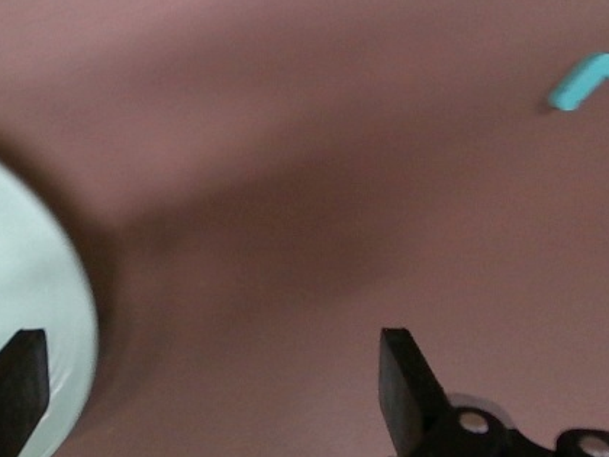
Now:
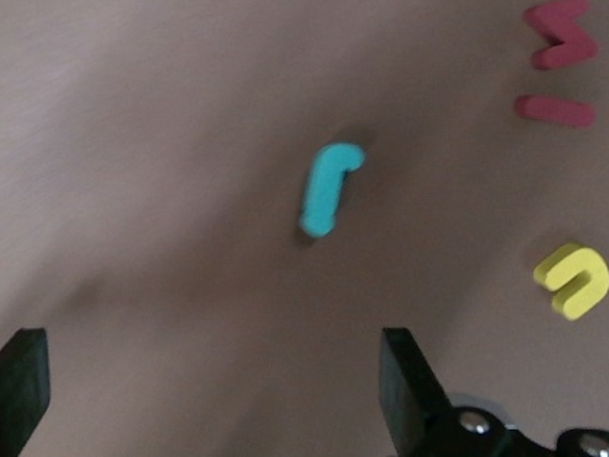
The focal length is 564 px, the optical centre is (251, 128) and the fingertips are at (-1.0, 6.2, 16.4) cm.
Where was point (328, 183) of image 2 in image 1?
[589, 78]
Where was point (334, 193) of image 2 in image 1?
[590, 87]
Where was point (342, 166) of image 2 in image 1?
[607, 71]
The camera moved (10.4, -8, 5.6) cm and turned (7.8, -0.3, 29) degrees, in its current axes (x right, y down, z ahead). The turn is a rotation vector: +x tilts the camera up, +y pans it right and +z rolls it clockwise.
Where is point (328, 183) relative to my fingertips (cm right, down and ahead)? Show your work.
Match in image 1: (589, 78)
Lens distortion: small
With the camera's turn undone = (589, 78) rotated by (-7.8, 0.3, -29) degrees = (539, -4)
Shift in x = 539 - 328 = 211 px
Pixels from centre = 539 - 251 = 288 px
Depth = (focal length * move right - pixels from centre * move ahead) / shift = (564 * 10.4 - 288 * 5.6) / 211 = (5865.6 - 1612.8) / 211 = 4252.8 / 211 = 20.2 cm
Right of the camera = (x - centre x) * depth / focal length = (328 - 251) * 20.2 / 564 = 2.8 cm
Down from the camera = (y - centre y) * depth / focal length = (183 - 128) * 20.2 / 564 = 2.0 cm
From the fingertips = (right, down, depth) - fingertips = (2.8, 2.0, 20.2) - (-1.0, 6.2, 16.4) = (3.8, -4.2, 3.8) cm
If I closed now, would that point be between the fingertips? no
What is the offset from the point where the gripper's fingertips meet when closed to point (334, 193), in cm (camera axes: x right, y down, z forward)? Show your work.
Match in image 1: (590, 87)
Lens distortion: small
With the camera's turn undone = (590, 87) rotated by (-7.8, 0.3, -29) degrees = (544, 3)
Shift in x = 544 - 334 = 210 px
Pixels from centre = 544 - 251 = 293 px
Depth = (focal length * move right - pixels from centre * move ahead) / shift = (564 * 10.4 - 293 * 5.6) / 210 = (5865.6 - 1640.8) / 210 = 4224.8 / 210 = 20.1 cm
Right of the camera = (x - centre x) * depth / focal length = (334 - 251) * 20.1 / 564 = 3.0 cm
Down from the camera = (y - centre y) * depth / focal length = (193 - 128) * 20.1 / 564 = 2.3 cm
From the fingertips = (right, down, depth) - fingertips = (3.0, 2.3, 20.1) - (-1.0, 6.2, 16.4) = (4.0, -3.9, 3.7) cm
If I closed now, would that point be between the fingertips? no
